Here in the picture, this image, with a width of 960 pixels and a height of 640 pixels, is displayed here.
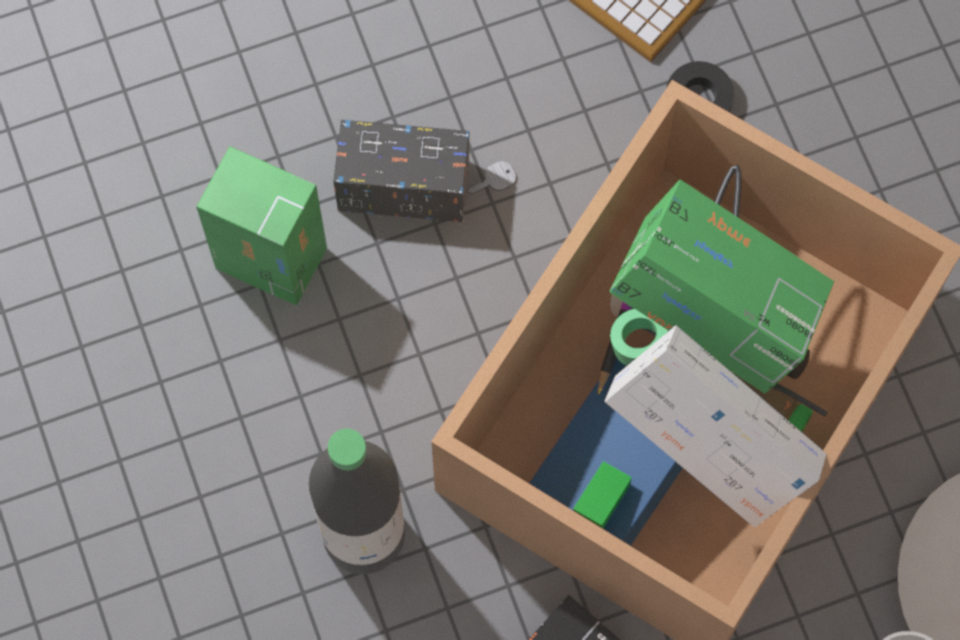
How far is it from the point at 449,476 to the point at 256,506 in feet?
0.654

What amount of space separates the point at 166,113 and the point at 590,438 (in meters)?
0.536

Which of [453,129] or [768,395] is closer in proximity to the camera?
[768,395]

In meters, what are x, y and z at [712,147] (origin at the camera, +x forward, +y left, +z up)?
(2.169, -0.214, 0.158)

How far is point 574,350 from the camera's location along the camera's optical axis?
2.221m

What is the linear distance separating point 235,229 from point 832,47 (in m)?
0.635

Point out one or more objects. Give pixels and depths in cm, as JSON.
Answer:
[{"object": "box", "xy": [716, 427], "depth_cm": 198.8}]

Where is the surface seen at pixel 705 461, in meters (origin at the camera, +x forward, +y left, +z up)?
(2.012, -0.192, -0.121)

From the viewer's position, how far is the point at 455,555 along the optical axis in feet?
7.093

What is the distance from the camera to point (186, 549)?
2.163 m

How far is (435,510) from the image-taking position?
2.175 m

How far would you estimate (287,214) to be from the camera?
6.862ft

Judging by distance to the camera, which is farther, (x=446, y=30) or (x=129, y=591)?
(x=446, y=30)

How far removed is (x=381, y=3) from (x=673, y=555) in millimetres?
622

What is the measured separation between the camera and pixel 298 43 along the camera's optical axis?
2.324 metres

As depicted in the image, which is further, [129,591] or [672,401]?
[129,591]

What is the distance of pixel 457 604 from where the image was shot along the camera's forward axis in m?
2.148

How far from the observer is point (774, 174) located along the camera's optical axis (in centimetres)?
214.1
